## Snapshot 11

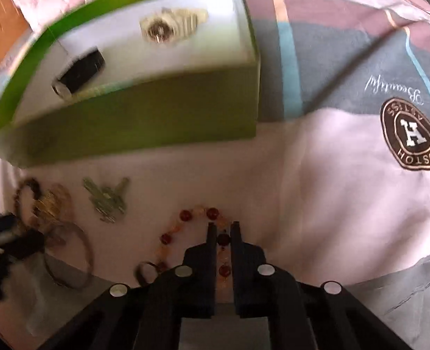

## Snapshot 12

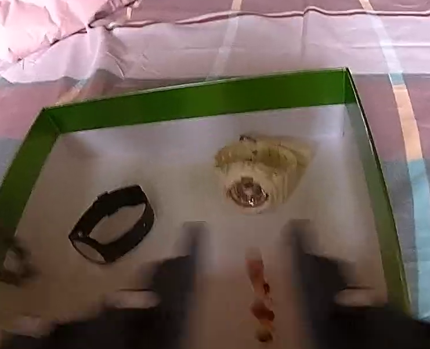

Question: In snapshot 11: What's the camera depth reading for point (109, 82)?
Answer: Its depth is about 0.20 metres.

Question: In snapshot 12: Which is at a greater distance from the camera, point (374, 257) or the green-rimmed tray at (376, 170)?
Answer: Point (374, 257) is the farther one.

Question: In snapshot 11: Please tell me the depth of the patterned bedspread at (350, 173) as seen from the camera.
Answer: Maybe 0.14 metres.

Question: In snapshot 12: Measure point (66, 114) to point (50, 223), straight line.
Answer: About 0.10 metres.

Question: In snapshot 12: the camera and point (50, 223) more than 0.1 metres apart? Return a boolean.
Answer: true

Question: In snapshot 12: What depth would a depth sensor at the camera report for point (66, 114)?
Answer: It's about 0.31 metres away.

